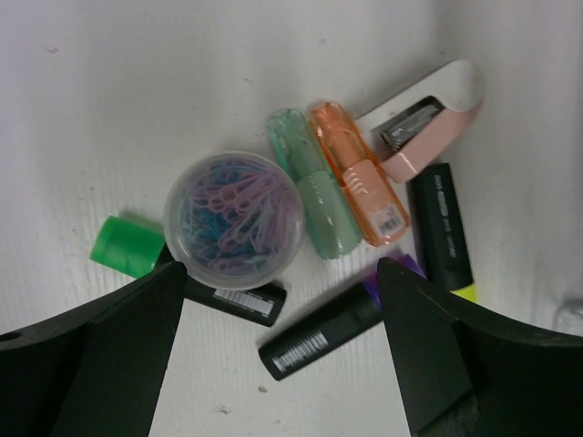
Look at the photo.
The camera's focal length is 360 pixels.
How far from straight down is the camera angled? 9°.
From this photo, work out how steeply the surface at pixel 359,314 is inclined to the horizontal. 7°.
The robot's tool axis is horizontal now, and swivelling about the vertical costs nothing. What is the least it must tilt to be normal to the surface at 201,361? 90°.
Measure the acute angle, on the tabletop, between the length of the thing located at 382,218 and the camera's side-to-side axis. 58°.
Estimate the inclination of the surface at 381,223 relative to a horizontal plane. 2°.
